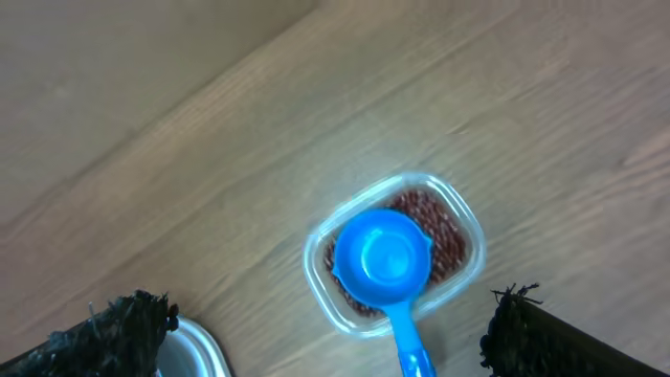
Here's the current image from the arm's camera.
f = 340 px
Between the point at (438, 208) and the point at (17, 115), the lens is nearest to the point at (438, 208).
The depth of the point at (43, 36) is 33.4 cm.
The distance of the point at (17, 115) from the point at (438, 208) is about 48.2 cm.
When the point at (500, 47) and the point at (643, 270) are compared by camera distance, the farther is the point at (500, 47).
